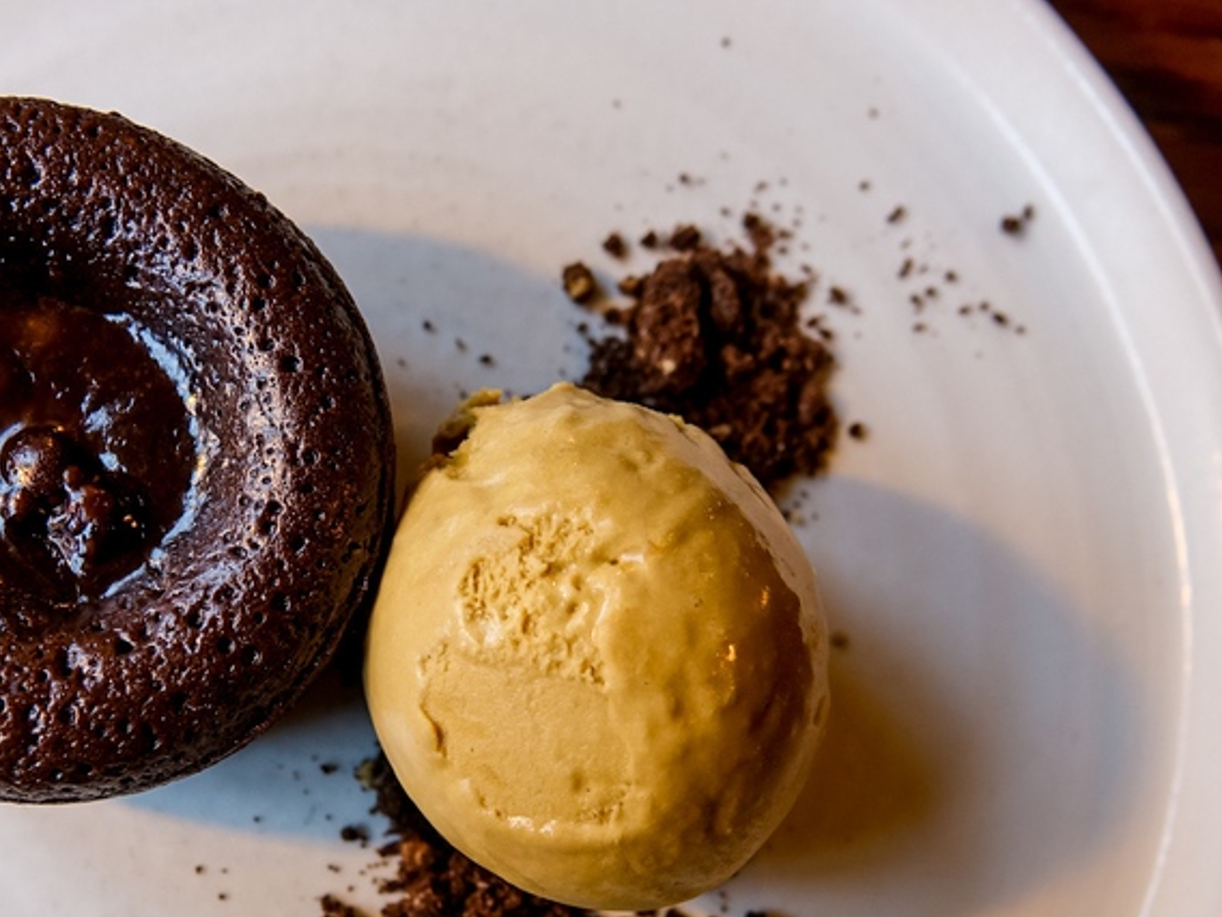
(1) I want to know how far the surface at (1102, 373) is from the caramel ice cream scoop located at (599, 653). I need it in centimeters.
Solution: 8.7
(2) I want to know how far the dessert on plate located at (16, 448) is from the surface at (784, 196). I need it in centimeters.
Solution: 10.1
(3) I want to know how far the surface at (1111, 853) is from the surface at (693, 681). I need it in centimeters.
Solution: 7.3
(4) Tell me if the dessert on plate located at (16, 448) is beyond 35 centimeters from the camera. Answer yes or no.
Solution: no
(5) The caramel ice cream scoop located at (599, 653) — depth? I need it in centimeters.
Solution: 14.5
